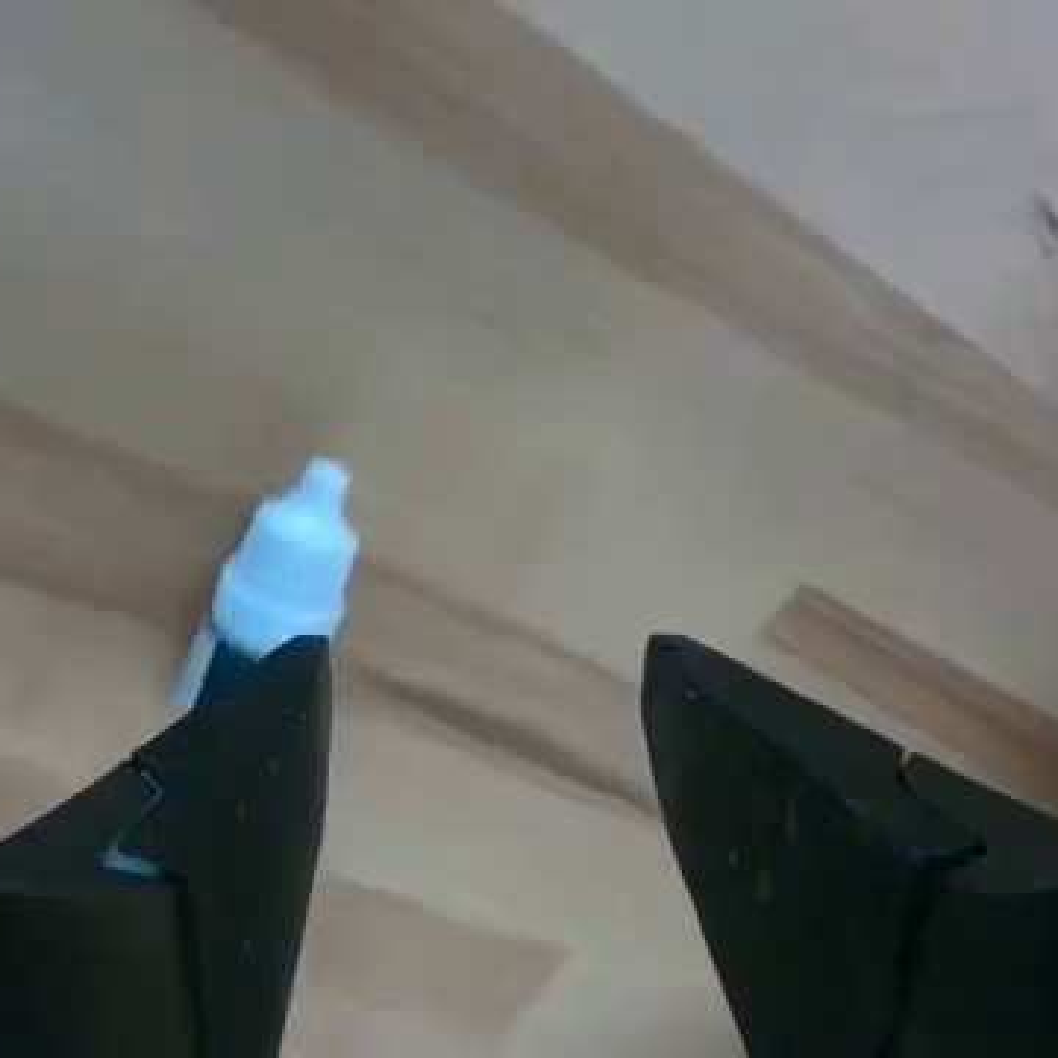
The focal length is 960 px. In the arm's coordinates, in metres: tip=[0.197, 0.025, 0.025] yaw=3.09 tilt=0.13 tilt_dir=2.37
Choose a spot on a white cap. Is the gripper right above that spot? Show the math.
White cap: at (289, 568)
Going straight down, the gripper lands at: (463, 534)
Offset right in the image ~ -0.026 m
Offset up in the image ~ 0.003 m
Image right, in the arm's axes = (cos(yaw), sin(yaw)) = (cos(3.09), sin(3.09)) = (-0.999, 0.052)
Image up, in the arm's axes = (-sin(yaw), cos(yaw)) = (-0.052, -0.999)
Move = offset right * image right + offset up * image up = -0.026 * (-0.999, 0.052) + 0.003 * (-0.052, -0.999) = (0.026, -0.004) m
Goal = tip + move = (0.197, 0.025) + (0.026, -0.004) = (0.223, 0.021) m
Length of the move = sqrt(0.026**2 + (-0.004)**2) = 0.026 m
Lined up (within 0.02 m)? 0.026 >= 0.02, so no
